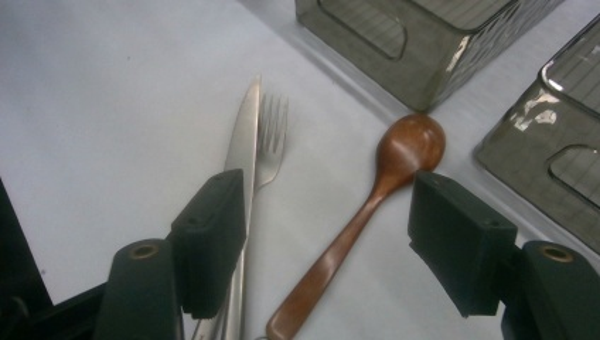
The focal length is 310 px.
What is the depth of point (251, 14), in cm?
28.7
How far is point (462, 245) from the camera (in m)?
0.075
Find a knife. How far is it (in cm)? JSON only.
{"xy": [241, 159], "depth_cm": 20.2}
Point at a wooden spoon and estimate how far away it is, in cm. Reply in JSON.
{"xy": [411, 146], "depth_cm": 20.4}
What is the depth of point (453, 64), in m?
0.184
